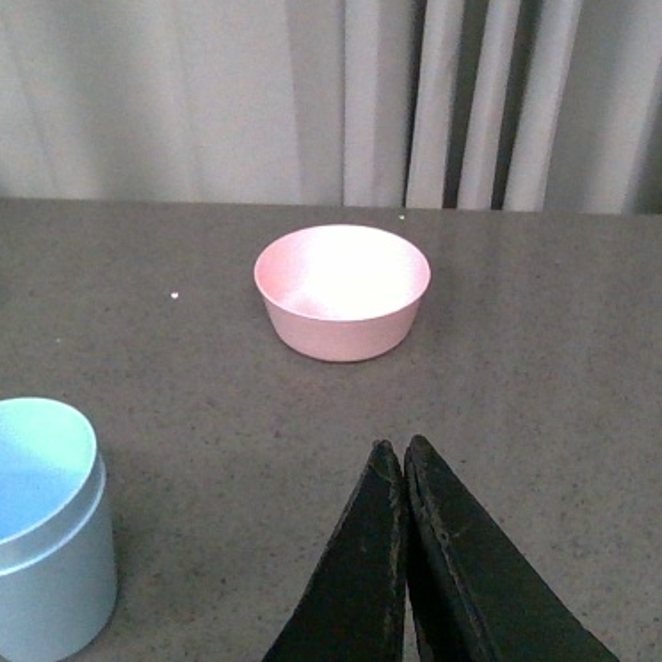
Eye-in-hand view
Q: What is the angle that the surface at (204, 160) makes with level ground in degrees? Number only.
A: 85
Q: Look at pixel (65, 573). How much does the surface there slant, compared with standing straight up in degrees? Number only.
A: 7
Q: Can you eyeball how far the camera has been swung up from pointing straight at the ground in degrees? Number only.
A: 54
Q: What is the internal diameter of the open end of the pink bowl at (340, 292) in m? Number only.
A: 0.11
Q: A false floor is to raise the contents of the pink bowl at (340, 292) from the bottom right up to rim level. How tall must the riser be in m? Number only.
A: 0.04
